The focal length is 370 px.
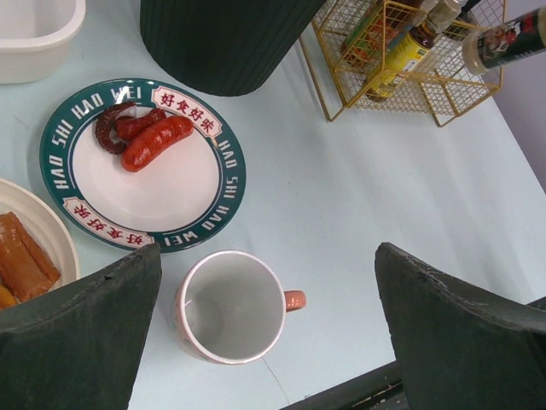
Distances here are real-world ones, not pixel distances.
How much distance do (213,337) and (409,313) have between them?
262mm

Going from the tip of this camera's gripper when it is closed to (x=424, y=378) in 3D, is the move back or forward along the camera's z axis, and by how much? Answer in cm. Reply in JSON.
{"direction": "back", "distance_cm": 4.7}

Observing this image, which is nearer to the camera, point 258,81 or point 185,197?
point 185,197

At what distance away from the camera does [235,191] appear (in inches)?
15.88

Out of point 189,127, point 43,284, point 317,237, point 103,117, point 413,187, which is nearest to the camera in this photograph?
point 43,284

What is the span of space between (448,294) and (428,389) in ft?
0.096

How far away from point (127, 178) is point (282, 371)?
250 millimetres

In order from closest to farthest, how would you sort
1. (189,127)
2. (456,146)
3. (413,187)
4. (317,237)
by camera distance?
(189,127), (317,237), (413,187), (456,146)

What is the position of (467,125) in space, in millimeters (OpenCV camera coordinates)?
(376, -153, 707)

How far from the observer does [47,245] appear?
311 millimetres

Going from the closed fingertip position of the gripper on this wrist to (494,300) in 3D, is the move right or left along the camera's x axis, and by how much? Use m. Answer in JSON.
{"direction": "right", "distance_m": 0.056}

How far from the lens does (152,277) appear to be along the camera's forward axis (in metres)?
0.136

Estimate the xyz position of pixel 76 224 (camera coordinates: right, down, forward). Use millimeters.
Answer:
(-170, 17, 315)

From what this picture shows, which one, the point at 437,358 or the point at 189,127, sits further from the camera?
the point at 189,127

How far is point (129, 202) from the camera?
1.196 feet

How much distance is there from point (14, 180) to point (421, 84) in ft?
2.159

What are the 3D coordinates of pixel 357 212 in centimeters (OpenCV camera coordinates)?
(11.3, 1.0, 49.4)

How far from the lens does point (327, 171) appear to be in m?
0.500

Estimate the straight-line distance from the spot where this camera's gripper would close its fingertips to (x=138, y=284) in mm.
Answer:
51

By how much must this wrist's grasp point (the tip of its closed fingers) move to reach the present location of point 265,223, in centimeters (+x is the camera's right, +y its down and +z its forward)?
(-0.6, 0.2, 27.7)

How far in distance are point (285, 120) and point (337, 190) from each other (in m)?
0.118

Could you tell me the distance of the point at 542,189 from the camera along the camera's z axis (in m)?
0.734

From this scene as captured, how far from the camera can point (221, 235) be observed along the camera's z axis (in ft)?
1.301

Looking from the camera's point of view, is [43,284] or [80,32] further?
[80,32]

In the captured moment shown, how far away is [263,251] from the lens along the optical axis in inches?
16.15

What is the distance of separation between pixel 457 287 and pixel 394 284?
0.030 m

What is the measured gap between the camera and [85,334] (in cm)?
8.8
